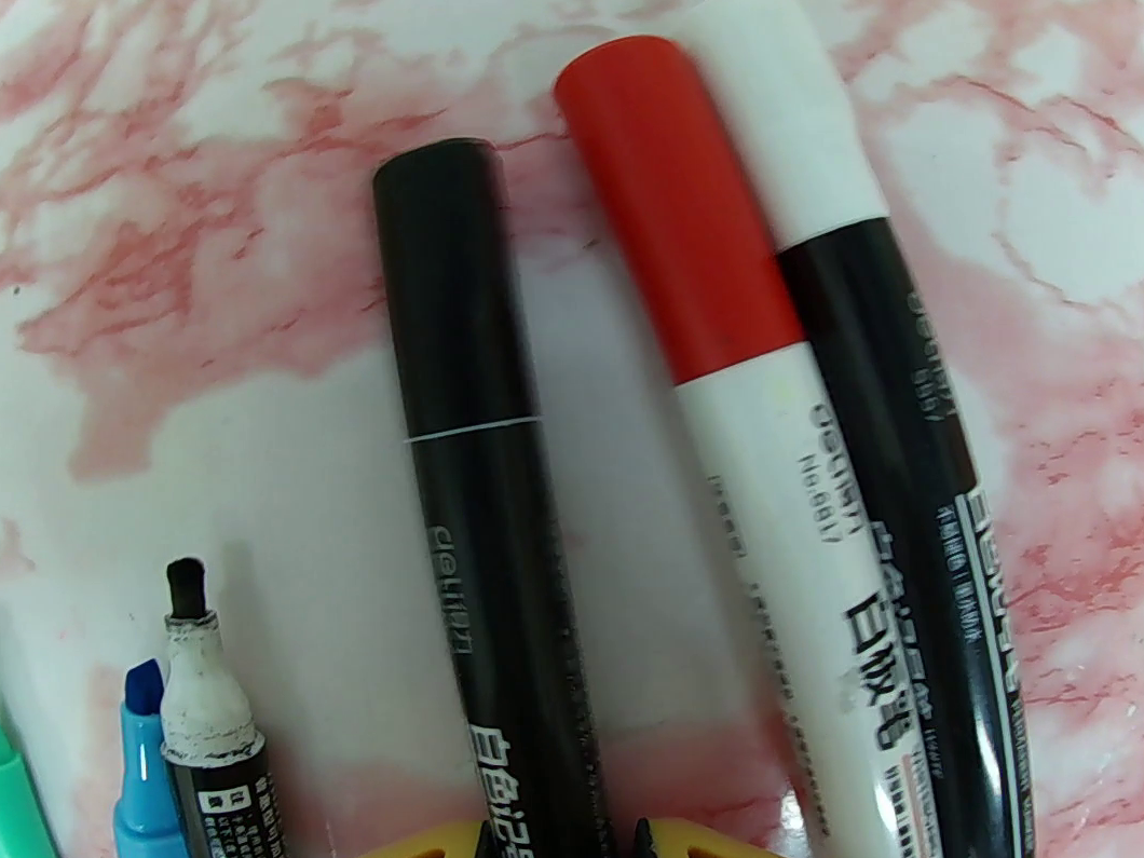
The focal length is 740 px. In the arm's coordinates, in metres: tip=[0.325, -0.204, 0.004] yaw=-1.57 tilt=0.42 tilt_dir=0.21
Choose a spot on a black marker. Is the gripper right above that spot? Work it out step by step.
Black marker: pixel (447, 262)
Going straight down, the gripper lands at: (525, 823)
Error right in the image ≈ -0.007 m
Error up in the image ≈ 0.070 m
Image right, in the arm's axes = (cos(yaw), sin(yaw)) = (cos(-1.57), sin(-1.57)) = (0.001, -1.000)
Image up, in the arm's axes = (-sin(yaw), cos(yaw)) = (1.000, 0.001)
Move = error right · image right + error up · image up = -0.007 · (0.001, -1.000) + 0.070 · (1.000, 0.001) = (0.070, 0.007) m
New position = tip + move = (0.325, -0.204) + (0.070, 0.007) = (0.395, -0.197) m
Distance to move = √(0.070² + 0.007²) = 0.070 m
Lined up (within 0.02 m)? 0.070 ≥ 0.02, so no
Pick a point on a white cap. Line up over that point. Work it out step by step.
White cap: pixel (763, 63)
Going straight down, the gripper lands at: (525, 823)
Error right in the image ≈ 0.028 m
Error up in the image ≈ 0.094 m
Image right, in the arm's axes = (cos(yaw), sin(yaw)) = (cos(-1.57), sin(-1.57)) = (0.001, -1.000)
Image up, in the arm's axes = (-sin(yaw), cos(yaw)) = (1.000, 0.001)
Move = error right · image right + error up · image up = 0.028 · (0.001, -1.000) + 0.094 · (1.000, 0.001) = (0.094, -0.028) m
New position = tip + move = (0.325, -0.204) + (0.094, -0.028) = (0.419, -0.232) m
Distance to move = √(0.094² + (-0.028)²) = 0.098 m
Already lined up (within 0.02 m)? 0.098 ≥ 0.02, so no
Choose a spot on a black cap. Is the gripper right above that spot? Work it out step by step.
Black cap: pixel (437, 201)
Going straight down, the gripper lands at: (525, 823)
Error right in the image ≈ -0.008 m
Error up in the image ≈ 0.077 m
Image right, in the arm's axes = (cos(yaw), sin(yaw)) = (cos(-1.57), sin(-1.57)) = (0.001, -1.000)
Image up, in the arm's axes = (-sin(yaw), cos(yaw)) = (1.000, 0.001)
Move = error right · image right + error up · image up = -0.008 · (0.001, -1.000) + 0.077 · (1.000, 0.001) = (0.077, 0.008) m
New position = tip + move = (0.325, -0.204) + (0.077, 0.008) = (0.402, -0.196) m
Distance to move = √(0.077² + 0.008²) = 0.077 m
Lined up (within 0.02 m)? 0.077 ≥ 0.02, so no
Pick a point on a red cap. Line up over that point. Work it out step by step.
Red cap: pixel (649, 132)
Going straight down, the gripper lands at: (525, 823)
Error right in the image ≈ 0.014 m
Error up in the image ≈ 0.084 m
Image right, in the arm's axes = (cos(yaw), sin(yaw)) = (cos(-1.57), sin(-1.57)) = (0.001, -1.000)
Image up, in the arm's axes = (-sin(yaw), cos(yaw)) = (1.000, 0.001)
Move = error right · image right + error up · image up = 0.014 · (0.001, -1.000) + 0.084 · (1.000, 0.001) = (0.084, -0.014) m
New position = tip + move = (0.325, -0.204) + (0.084, -0.014) = (0.409, -0.218) m
Distance to move = √(0.084² + (-0.014)²) = 0.085 m
Already lined up (within 0.02 m)? 0.085 ≥ 0.02, so no
